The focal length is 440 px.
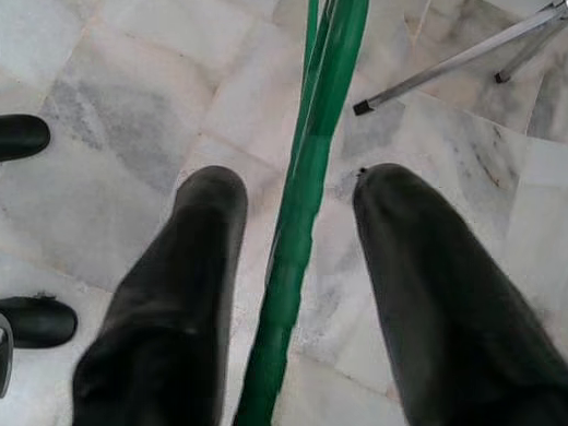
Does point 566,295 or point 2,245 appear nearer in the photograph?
point 2,245

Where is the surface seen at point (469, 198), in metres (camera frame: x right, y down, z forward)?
(0.381, -0.031, 0.931)

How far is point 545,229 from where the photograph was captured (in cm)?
98.2

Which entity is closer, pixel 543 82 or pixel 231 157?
pixel 231 157

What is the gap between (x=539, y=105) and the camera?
104.5cm

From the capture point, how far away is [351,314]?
0.799 metres

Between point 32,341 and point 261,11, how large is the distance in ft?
2.256

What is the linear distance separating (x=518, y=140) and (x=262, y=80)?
598mm

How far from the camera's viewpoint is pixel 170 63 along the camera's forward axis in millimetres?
763

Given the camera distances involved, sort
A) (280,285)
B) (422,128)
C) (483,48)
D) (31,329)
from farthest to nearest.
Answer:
(422,128) → (483,48) → (31,329) → (280,285)

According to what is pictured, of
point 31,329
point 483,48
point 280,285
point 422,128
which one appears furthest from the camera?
point 422,128

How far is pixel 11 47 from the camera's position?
0.682m

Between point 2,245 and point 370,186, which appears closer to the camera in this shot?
point 370,186

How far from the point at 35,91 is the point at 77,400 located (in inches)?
29.57

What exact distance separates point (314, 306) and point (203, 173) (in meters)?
0.710

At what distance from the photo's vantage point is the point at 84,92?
0.706 metres

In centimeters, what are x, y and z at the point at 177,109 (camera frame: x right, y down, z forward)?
(-18.4, -17.8, 75.1)

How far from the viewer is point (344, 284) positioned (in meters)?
0.803

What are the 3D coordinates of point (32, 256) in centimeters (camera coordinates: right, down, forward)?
(-37.1, 6.4, 63.5)

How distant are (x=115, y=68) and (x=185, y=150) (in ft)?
0.598

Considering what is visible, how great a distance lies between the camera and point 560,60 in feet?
3.597

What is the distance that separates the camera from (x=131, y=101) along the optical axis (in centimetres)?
72.8

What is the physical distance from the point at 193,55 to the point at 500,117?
684mm
